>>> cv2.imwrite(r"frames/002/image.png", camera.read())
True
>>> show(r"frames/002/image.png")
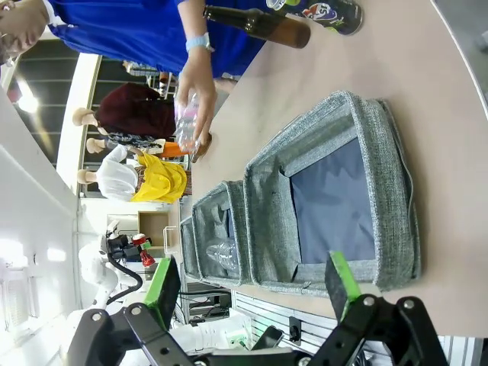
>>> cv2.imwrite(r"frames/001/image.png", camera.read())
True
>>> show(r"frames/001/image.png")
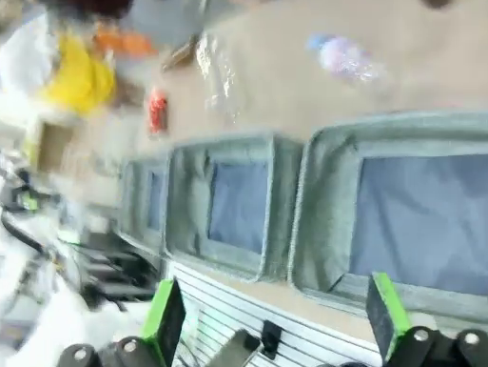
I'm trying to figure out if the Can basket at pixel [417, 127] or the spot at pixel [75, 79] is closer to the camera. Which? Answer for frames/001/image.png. The Can basket at pixel [417, 127].
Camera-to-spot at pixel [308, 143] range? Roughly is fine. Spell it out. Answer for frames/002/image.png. Three hundred ninety-six millimetres.
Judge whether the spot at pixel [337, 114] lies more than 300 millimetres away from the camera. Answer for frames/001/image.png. Yep.
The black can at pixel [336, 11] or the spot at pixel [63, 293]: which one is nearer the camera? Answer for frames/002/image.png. The black can at pixel [336, 11].
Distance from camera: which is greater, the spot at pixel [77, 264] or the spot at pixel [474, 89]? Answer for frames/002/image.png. The spot at pixel [77, 264].
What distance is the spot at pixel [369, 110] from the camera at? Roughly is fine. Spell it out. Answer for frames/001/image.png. Four hundred sixty-nine millimetres.
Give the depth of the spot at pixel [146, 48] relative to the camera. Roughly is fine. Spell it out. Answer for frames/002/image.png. Six hundred fifty-three millimetres.
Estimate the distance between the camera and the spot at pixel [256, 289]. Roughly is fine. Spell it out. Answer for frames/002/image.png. Six hundred thirty-six millimetres.
